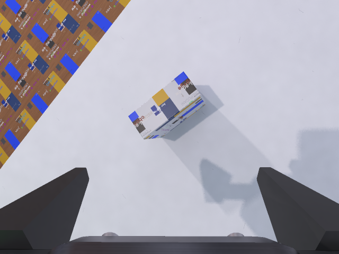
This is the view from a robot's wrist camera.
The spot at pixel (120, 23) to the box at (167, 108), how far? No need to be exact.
approximately 16 centimetres
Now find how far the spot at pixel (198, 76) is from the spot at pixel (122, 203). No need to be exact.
approximately 19 centimetres
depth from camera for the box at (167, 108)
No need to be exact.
approximately 19 centimetres
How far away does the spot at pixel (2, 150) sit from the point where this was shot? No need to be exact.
approximately 130 centimetres
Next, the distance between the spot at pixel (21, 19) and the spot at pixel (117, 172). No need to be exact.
approximately 152 centimetres
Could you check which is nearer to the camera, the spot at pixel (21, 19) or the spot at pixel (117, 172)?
the spot at pixel (117, 172)
